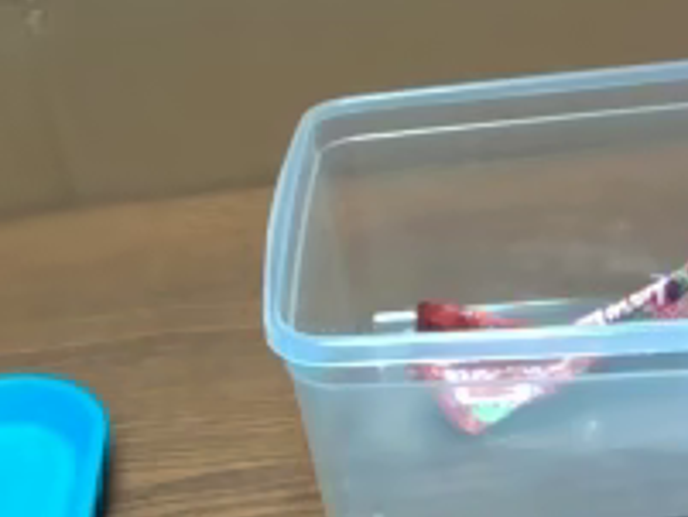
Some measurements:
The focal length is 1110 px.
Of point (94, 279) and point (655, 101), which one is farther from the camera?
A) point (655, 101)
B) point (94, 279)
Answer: B
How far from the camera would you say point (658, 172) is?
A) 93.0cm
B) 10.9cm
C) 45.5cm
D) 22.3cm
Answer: C
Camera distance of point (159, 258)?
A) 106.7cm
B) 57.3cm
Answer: B
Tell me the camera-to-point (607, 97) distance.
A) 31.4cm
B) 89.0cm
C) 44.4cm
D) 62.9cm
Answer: C
